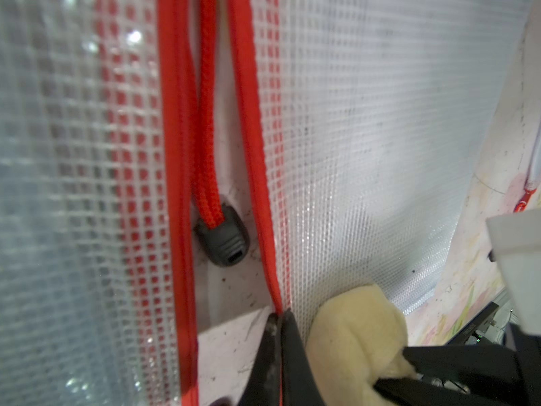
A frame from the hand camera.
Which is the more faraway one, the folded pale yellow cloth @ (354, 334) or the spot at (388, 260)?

the spot at (388, 260)

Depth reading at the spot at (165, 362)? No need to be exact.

85 mm

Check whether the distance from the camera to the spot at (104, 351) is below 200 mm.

yes

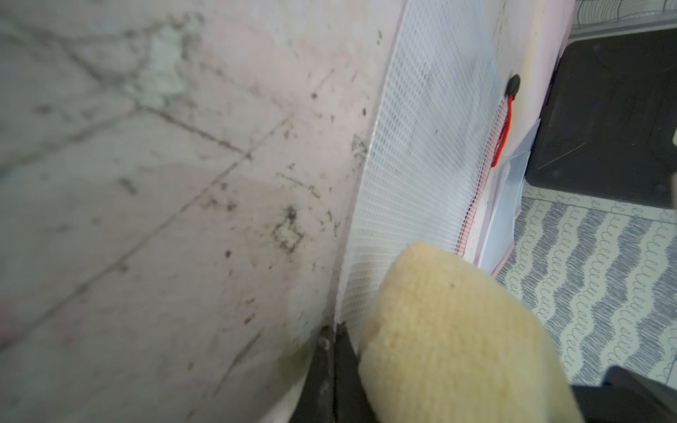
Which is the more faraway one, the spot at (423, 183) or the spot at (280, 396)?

the spot at (423, 183)

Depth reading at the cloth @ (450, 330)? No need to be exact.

60 mm

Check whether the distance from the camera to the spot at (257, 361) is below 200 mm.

yes

